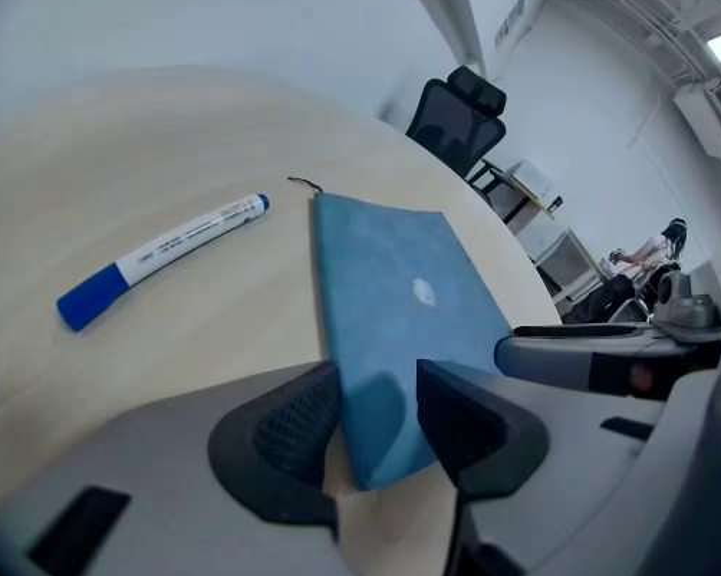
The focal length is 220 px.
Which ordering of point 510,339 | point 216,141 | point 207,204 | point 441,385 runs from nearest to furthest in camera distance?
point 441,385, point 510,339, point 207,204, point 216,141

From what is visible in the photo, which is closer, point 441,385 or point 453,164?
point 441,385

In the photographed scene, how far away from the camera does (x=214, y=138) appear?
0.184m

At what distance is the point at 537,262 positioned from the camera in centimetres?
234.7

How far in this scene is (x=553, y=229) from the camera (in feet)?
6.743

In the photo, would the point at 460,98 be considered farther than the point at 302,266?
Yes

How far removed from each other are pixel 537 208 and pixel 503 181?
1361 millimetres

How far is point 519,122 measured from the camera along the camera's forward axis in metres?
1.641

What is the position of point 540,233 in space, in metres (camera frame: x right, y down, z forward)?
(2.299, -0.637, 2.175)

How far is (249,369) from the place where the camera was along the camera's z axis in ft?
0.334

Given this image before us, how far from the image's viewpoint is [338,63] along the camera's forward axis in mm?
596

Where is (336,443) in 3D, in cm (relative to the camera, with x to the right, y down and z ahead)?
(-1.5, 8.9, 11.5)

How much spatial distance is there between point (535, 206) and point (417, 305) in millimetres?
2996

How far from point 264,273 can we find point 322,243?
1.87 inches

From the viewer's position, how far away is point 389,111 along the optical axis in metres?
1.121

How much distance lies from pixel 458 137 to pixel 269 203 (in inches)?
50.39

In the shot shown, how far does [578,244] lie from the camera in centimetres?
169.6

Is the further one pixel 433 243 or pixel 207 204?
pixel 433 243

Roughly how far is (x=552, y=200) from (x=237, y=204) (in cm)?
282.5

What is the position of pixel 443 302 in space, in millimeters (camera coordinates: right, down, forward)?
(62, 12, 158)

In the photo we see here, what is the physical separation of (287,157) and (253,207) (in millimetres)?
118

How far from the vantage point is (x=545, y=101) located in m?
1.346

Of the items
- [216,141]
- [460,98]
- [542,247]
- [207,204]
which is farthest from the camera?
[542,247]
